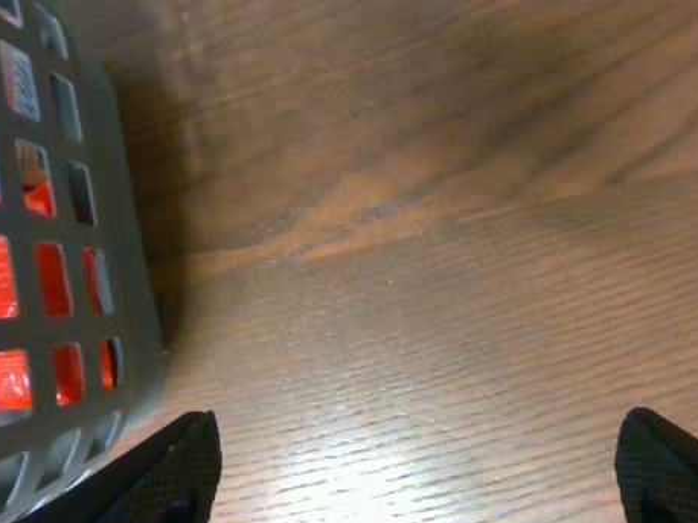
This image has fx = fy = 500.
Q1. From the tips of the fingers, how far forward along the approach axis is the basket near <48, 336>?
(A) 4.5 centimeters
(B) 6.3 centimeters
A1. (B)

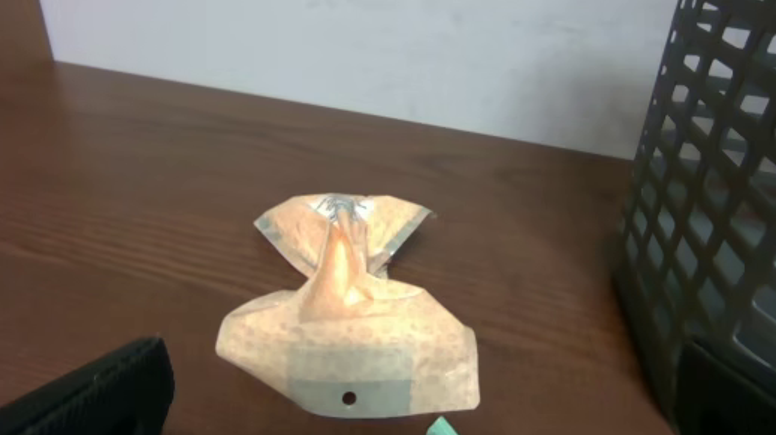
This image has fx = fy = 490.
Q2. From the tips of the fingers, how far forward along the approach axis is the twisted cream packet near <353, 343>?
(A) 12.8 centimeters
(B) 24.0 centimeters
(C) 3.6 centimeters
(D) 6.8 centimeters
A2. (A)

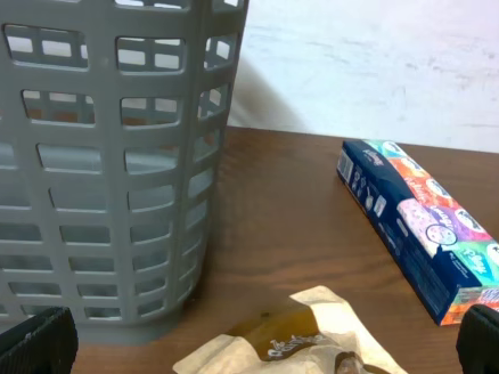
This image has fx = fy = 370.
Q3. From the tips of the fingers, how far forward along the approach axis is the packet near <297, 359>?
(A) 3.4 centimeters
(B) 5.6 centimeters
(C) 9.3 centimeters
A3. (C)

